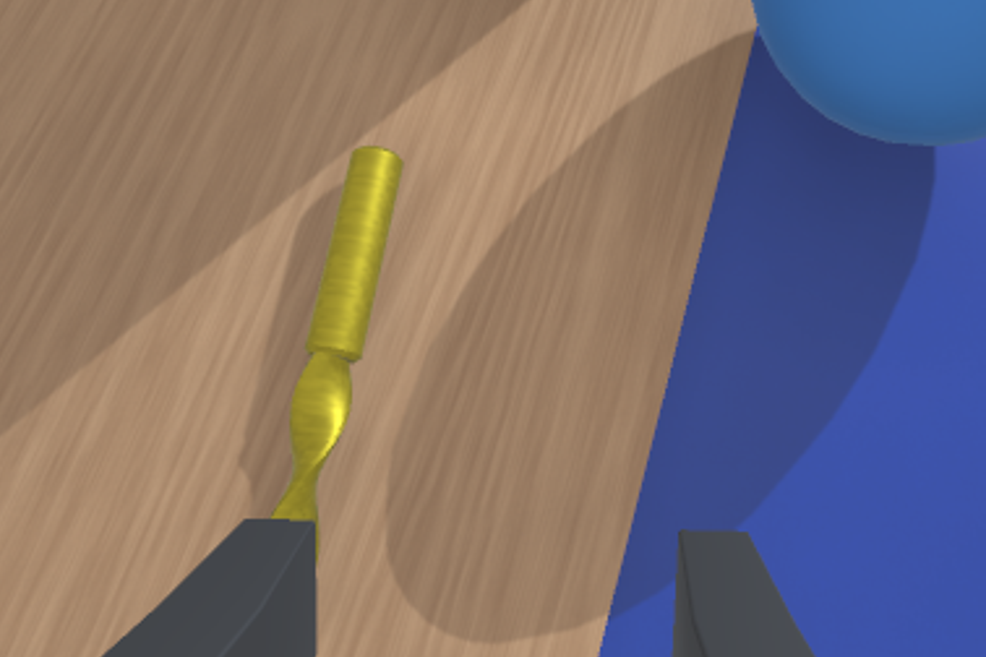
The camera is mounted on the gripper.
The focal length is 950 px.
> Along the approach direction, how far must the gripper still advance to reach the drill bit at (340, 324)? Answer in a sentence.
The forward distance from the fingertips along the gripper's axis to the drill bit at (340, 324) is 4.2 centimetres.
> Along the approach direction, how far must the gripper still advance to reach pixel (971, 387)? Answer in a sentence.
The forward distance from the fingertips along the gripper's axis to pixel (971, 387) is 5.1 centimetres.
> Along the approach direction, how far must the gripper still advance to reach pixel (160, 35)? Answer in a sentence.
The forward distance from the fingertips along the gripper's axis to pixel (160, 35) is 7.7 centimetres.
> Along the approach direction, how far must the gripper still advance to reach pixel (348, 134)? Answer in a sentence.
The forward distance from the fingertips along the gripper's axis to pixel (348, 134) is 6.8 centimetres.
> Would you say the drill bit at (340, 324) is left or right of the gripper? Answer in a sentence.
In this image, the drill bit at (340, 324) sits on the gripper's left.
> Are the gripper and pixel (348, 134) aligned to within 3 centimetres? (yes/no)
no
